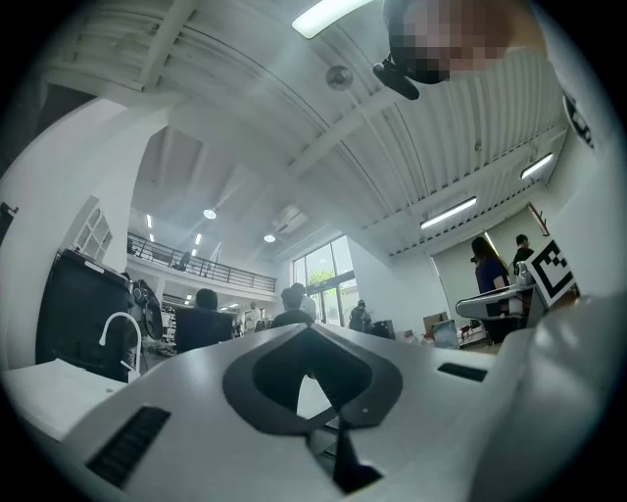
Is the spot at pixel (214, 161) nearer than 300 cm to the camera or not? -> No
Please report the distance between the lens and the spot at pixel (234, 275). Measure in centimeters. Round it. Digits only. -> 630
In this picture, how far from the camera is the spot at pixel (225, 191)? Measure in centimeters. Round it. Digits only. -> 498
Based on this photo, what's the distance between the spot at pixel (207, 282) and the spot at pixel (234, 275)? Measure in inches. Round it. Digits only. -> 51
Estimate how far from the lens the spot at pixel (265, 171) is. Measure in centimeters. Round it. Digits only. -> 145
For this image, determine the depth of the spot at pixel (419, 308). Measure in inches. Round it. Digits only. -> 130
